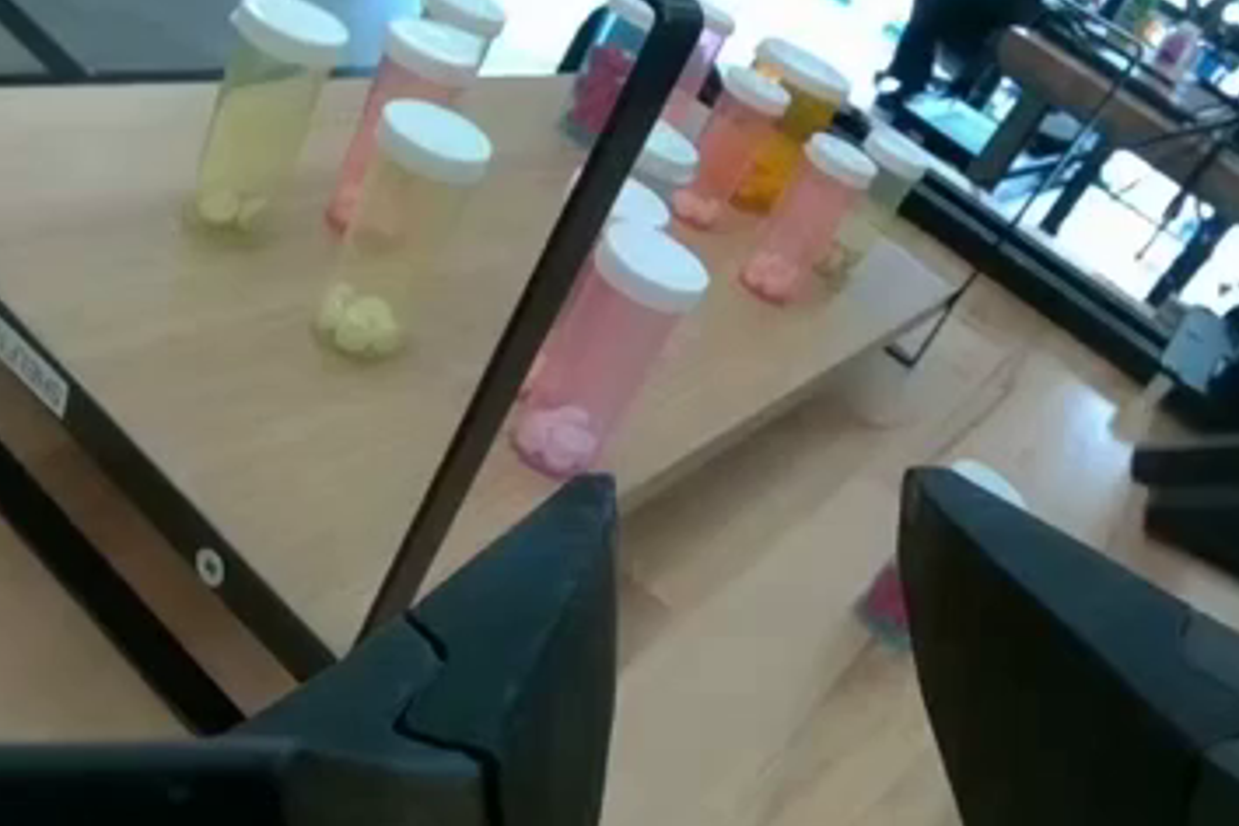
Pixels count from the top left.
[request] Relative position in the image: is the white round cap seen at [656, 274] right or left of the bottle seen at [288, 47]?
[reply] right
[request] Is the bottle less than 50 mm wide from edge to edge?
[reply] yes
[request] To get the bottle onto the white round cap seen at [656, 274], is the required image direction down or up?
[reply] down
